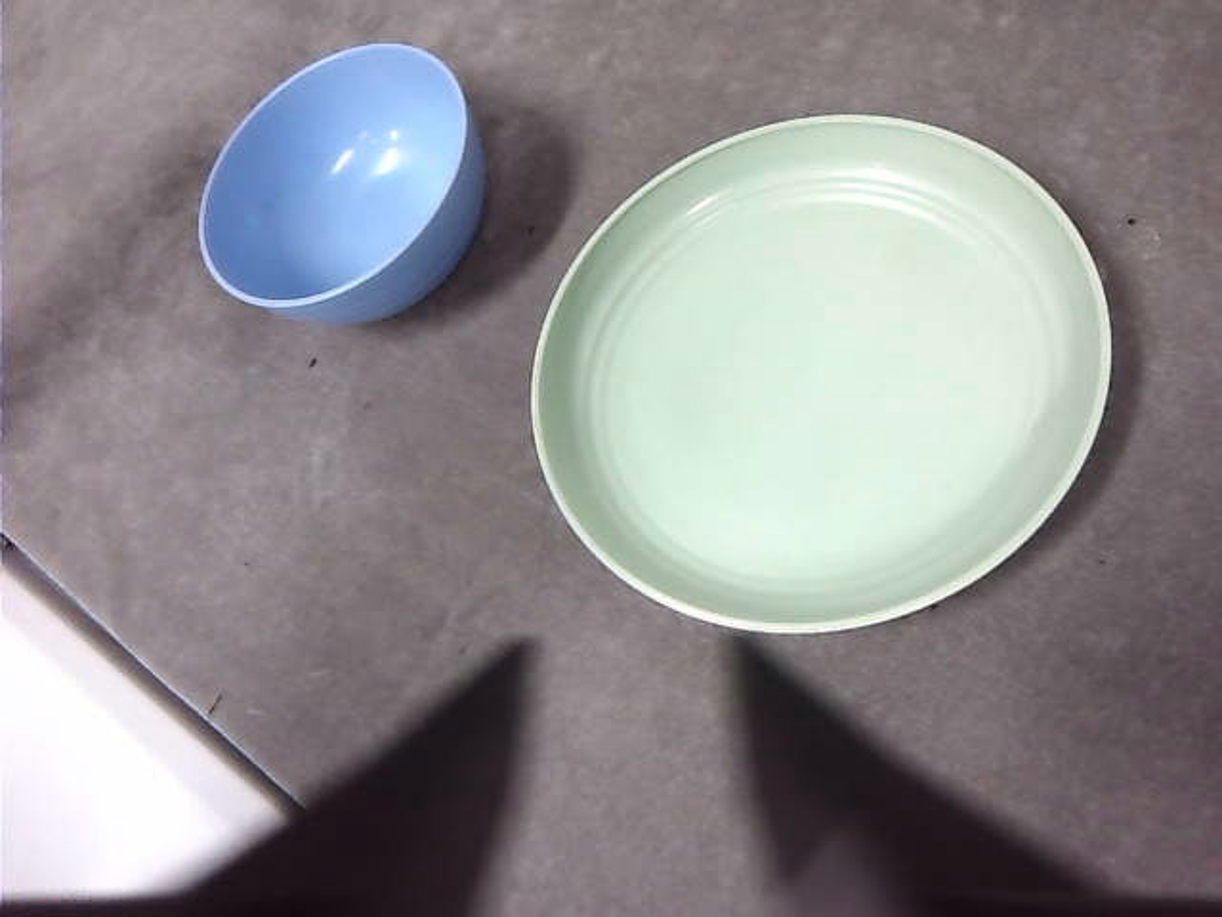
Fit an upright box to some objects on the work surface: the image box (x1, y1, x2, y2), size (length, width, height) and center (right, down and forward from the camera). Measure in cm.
- light green plate: [533, 117, 1109, 632], [19.3, 19.2, 2.4], [6.9, -3.5, 31.5] cm

